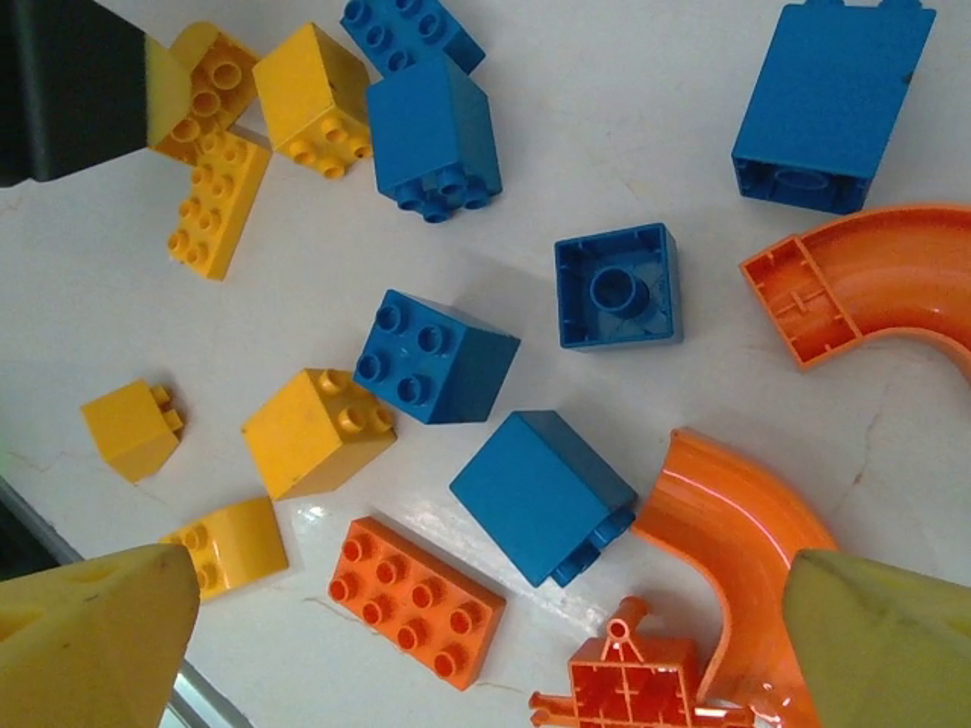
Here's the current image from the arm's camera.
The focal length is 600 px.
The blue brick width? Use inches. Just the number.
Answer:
1.8
